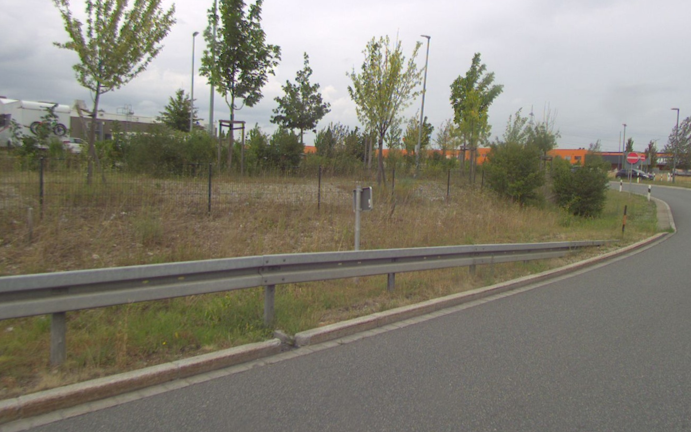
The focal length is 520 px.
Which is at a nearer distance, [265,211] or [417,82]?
[265,211]

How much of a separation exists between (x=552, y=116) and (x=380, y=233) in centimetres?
2224

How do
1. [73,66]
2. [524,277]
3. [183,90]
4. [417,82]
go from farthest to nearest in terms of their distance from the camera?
[183,90] > [417,82] > [73,66] > [524,277]

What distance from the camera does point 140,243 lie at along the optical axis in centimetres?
885

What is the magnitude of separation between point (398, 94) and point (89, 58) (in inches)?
363

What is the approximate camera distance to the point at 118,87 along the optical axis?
10983 mm

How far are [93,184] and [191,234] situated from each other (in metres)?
2.72

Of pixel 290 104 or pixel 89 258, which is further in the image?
pixel 290 104

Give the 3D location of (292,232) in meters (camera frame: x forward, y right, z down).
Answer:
(10.88, -1.10, 0.32)

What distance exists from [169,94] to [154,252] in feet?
100

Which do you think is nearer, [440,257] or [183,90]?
[440,257]

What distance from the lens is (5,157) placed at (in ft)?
48.4

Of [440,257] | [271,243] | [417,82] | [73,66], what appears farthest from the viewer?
[417,82]

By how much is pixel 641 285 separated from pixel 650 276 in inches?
35.3

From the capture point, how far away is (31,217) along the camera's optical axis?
28.3 feet

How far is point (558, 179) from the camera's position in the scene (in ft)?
84.5

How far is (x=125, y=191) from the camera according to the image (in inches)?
434

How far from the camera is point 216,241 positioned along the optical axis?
9778mm

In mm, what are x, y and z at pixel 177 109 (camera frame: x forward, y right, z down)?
(35735, -11516, -7050)

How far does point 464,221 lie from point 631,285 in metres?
5.66

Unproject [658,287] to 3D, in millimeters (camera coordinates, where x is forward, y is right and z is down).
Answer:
(7894, 4762, 1046)

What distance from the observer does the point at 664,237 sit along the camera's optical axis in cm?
1539

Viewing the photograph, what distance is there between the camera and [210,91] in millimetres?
19926
